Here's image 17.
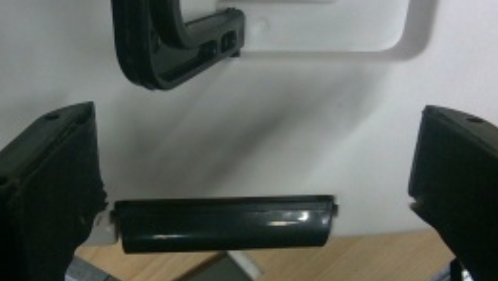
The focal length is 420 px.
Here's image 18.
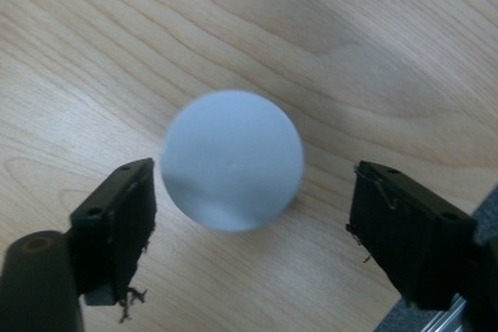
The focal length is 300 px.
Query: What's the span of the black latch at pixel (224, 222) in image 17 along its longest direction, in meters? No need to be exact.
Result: Maybe 0.07m.
